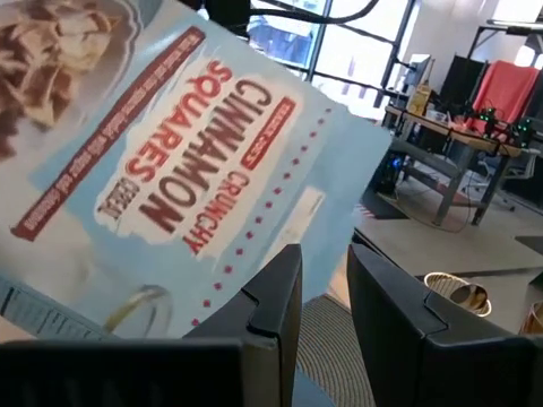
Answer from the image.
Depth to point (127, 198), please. approx. 21.1 centimetres
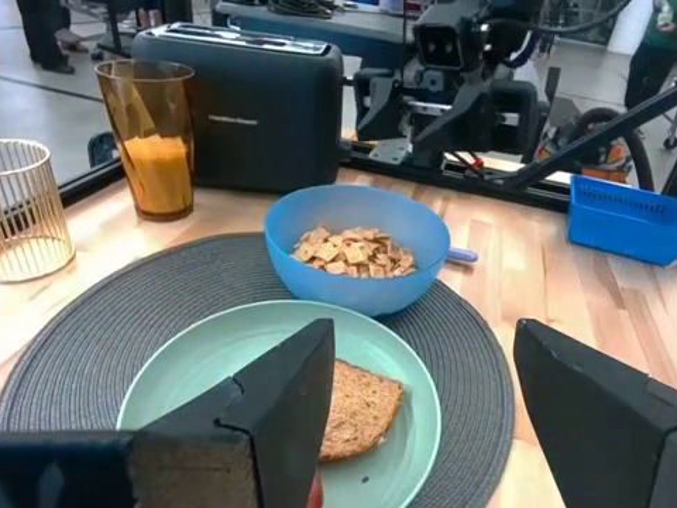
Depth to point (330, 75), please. approx. 54.6 centimetres
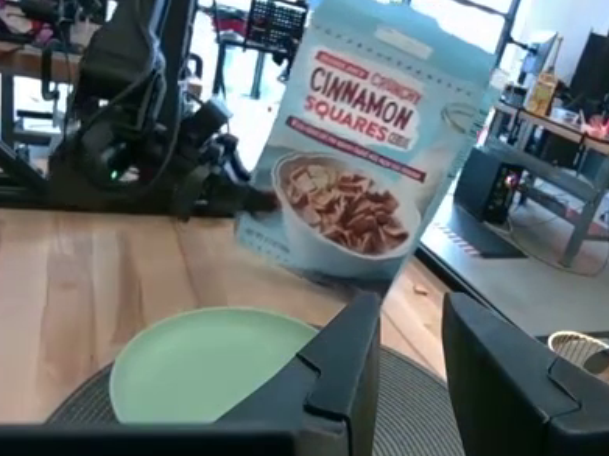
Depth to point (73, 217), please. approx. 68.1 centimetres
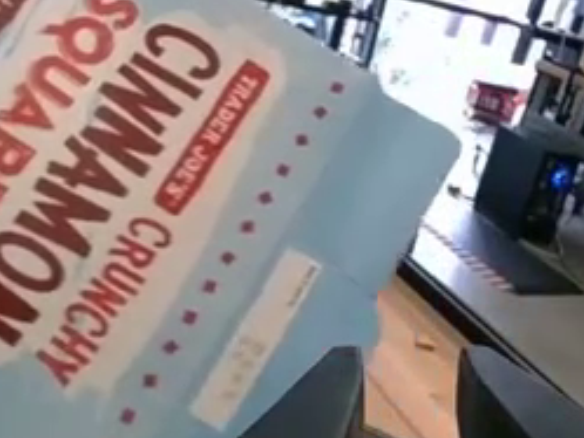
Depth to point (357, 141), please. approx. 23.2 centimetres
